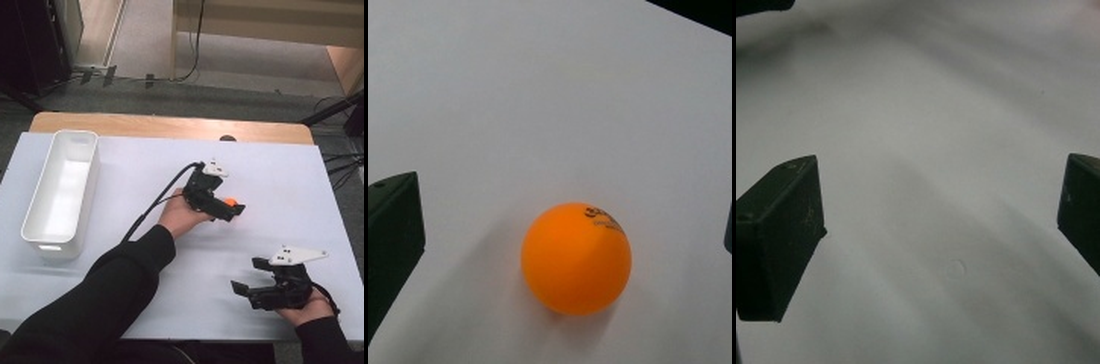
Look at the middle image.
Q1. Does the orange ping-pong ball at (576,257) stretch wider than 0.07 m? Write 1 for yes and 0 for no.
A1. 0

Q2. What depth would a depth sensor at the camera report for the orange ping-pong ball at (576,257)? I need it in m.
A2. 0.106 m

